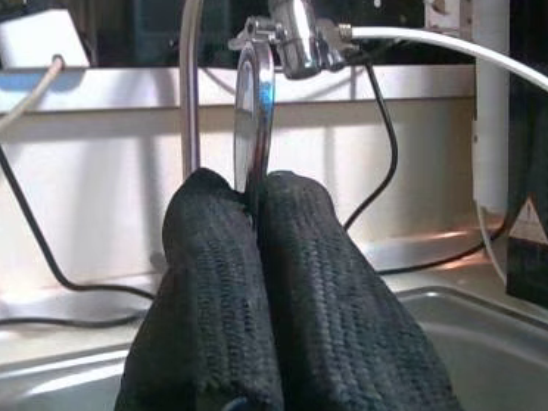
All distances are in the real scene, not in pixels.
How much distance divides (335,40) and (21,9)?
0.275 meters

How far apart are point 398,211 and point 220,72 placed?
283mm

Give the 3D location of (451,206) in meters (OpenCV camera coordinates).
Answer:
(0.211, 0.000, 0.742)

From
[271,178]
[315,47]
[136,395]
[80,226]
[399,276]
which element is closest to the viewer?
[136,395]

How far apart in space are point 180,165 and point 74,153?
104 millimetres

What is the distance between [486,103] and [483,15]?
8.9cm

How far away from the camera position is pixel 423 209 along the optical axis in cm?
72.4

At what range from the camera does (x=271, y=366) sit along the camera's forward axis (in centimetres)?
6.1

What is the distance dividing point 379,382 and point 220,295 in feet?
0.060

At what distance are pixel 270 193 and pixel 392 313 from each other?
0.030 metres

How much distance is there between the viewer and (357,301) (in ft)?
0.223

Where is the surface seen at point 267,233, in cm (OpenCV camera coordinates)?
(-0.1, 0.4, 8.3)

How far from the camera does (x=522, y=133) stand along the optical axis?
0.580 metres

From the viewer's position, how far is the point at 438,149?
721mm

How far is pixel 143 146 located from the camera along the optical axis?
556mm

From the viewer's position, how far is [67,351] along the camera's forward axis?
0.491 metres

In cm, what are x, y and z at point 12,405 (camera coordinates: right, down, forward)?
(-18.9, 14.6, 41.9)

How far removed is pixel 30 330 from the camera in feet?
1.695

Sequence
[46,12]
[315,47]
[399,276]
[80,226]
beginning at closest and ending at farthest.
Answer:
1. [315,47]
2. [46,12]
3. [80,226]
4. [399,276]

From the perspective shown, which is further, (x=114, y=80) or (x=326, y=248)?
(x=114, y=80)

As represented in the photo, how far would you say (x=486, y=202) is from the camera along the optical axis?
631 millimetres

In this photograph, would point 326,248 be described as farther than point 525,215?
No
